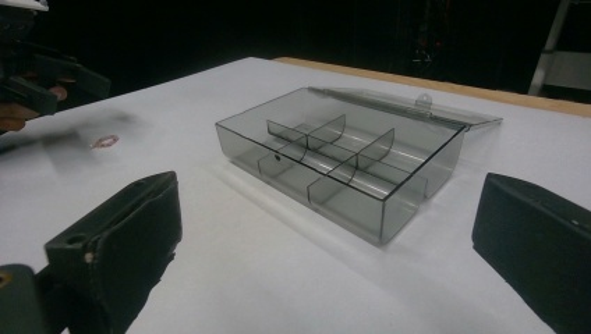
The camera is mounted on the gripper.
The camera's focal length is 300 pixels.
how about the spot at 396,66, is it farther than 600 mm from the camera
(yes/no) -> Yes.
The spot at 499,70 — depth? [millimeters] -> 1244
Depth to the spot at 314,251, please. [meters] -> 0.207
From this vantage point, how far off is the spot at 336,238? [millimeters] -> 214
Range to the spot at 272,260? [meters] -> 0.204
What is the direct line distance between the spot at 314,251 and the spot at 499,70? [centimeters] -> 141.2
